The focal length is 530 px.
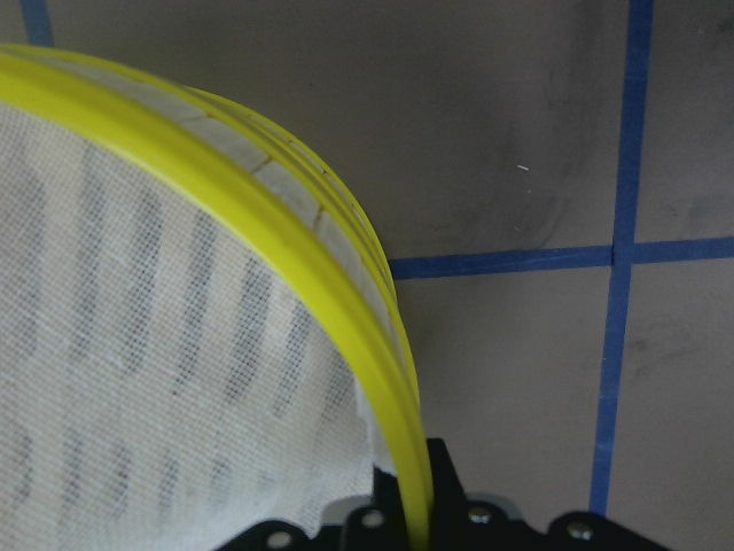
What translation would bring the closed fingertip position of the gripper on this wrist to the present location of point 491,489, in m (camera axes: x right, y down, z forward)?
(0.051, 0.055, 0.120)

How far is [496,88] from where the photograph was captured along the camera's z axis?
8.70 inches

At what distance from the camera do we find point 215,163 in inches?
3.79

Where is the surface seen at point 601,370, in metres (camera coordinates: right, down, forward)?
(0.112, 0.049, 0.262)

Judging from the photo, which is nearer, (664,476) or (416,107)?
(416,107)

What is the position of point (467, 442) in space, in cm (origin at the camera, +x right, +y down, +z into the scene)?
(4.8, 8.7, 27.1)

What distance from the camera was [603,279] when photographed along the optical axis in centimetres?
24.8

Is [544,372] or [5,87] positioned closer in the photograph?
[5,87]

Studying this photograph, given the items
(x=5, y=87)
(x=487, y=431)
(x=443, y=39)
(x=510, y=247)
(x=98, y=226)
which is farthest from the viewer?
(x=487, y=431)

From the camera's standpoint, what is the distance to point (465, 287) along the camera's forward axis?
0.246m

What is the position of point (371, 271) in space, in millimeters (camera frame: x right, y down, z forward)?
(-1, 0, 143)

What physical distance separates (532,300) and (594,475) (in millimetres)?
108

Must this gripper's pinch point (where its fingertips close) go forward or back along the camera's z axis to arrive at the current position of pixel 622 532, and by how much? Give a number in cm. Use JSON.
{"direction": "back", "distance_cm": 5.5}

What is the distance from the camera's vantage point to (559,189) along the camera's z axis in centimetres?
23.4

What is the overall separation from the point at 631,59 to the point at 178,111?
0.633ft

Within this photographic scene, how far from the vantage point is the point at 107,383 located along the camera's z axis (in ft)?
0.501

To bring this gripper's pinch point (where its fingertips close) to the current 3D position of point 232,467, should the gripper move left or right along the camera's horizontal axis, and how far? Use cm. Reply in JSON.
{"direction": "left", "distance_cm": 5.3}

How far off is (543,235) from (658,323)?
0.075 metres

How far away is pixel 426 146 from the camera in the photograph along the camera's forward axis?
227 mm

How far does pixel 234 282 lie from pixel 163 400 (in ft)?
0.133

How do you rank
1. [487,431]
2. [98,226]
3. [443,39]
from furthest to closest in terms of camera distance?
1. [487,431]
2. [443,39]
3. [98,226]

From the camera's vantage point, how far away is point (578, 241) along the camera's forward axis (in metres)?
0.242

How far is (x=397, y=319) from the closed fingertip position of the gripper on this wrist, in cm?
4.7

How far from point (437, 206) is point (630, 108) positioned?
0.091 metres

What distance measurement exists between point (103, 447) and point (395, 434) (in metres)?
0.094

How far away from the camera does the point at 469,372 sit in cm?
25.9

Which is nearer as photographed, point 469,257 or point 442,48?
point 442,48
